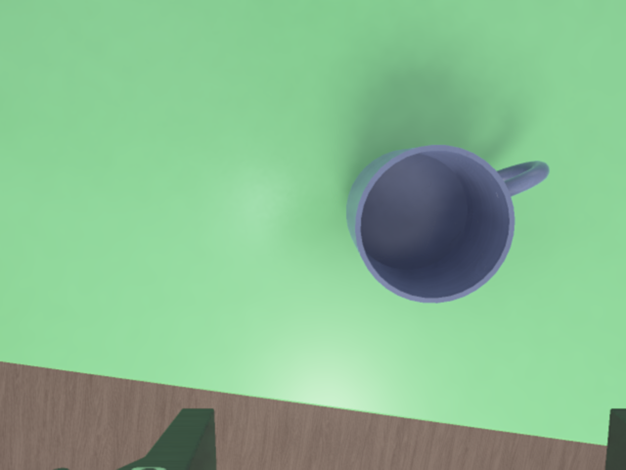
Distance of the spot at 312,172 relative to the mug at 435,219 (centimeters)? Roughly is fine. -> 9 cm
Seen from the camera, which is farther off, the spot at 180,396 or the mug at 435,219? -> the spot at 180,396
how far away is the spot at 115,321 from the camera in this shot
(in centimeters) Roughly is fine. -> 35 cm
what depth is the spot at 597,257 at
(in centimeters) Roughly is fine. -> 34 cm
